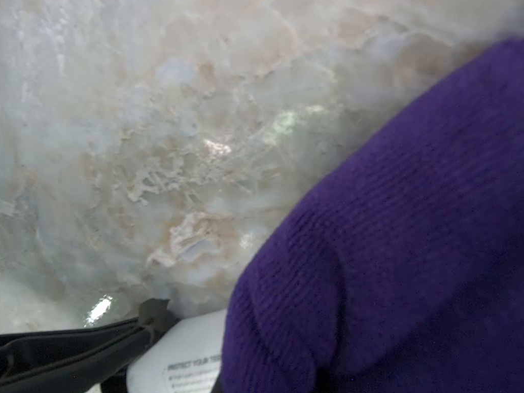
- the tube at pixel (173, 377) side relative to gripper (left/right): left
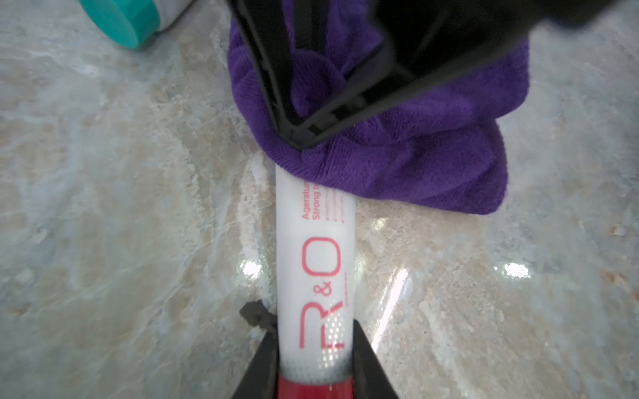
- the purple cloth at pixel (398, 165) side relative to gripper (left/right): right
